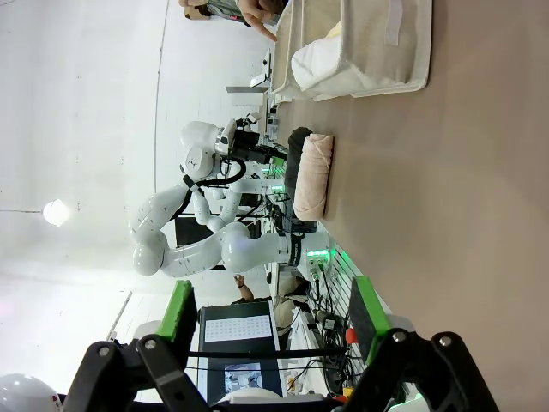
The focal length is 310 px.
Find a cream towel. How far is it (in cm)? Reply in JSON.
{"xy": [310, 202], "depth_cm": 75.7}
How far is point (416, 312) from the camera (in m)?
0.37
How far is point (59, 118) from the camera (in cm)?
399.6
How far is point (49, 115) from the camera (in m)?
3.91
